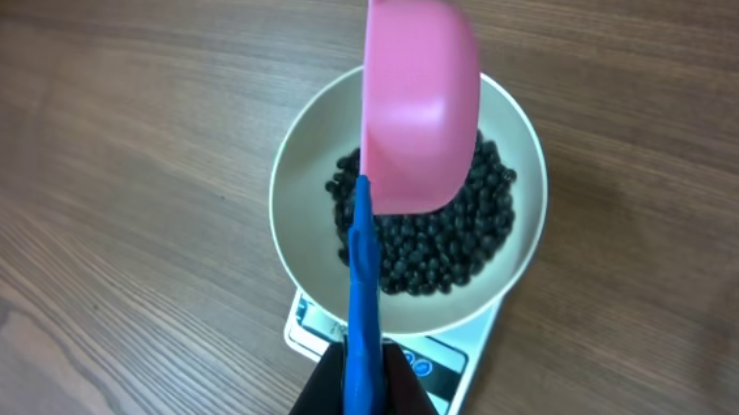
[request] Along the viewing direction, how far away is the bowl at column 297, row 197? Round it.
[reply] Approx. 29 cm.
[request] Find the distance between the spot at pixel column 338, row 266 and the camera. Round it.
[reply] Approx. 30 cm.
[request] What's the range from the camera to the spot at pixel column 643, row 247? Round it.
[reply] Approx. 29 cm.
